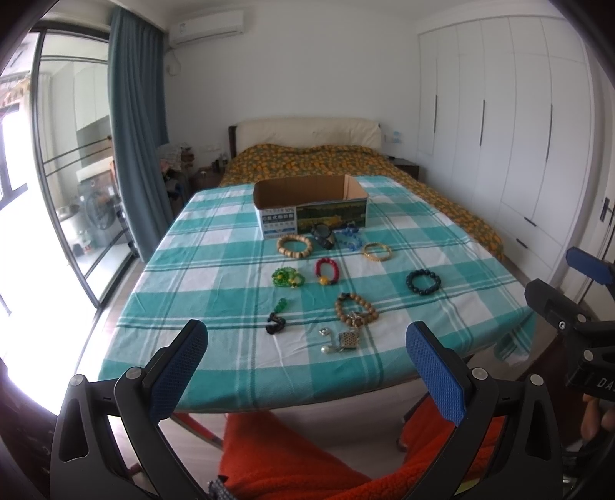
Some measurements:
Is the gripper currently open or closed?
The gripper is open, with its two jaws spread well apart.
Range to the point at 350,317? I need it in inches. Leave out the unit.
13.9
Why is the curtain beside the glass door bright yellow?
The curtain is blue, not yellow.
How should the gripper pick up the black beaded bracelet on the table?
It should pinch one side of the beaded loop gently and lift it slowly, so as not to strain the string.
